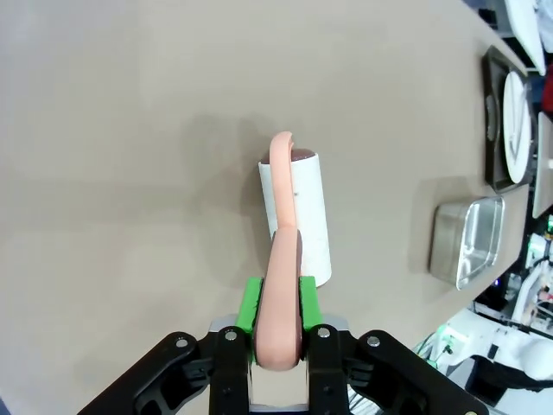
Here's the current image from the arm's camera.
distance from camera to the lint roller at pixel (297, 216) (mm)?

The camera is 206 millimetres from the lint roller at pixel (297, 216).

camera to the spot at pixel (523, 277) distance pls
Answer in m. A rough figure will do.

About 1.51 metres.

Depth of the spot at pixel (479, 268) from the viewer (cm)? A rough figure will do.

Maybe 44 centimetres.

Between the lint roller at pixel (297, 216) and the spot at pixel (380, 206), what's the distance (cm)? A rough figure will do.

Looks like 16 centimetres.

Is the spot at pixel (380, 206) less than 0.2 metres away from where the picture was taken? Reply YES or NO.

NO

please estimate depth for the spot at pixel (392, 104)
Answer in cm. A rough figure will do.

32 centimetres.

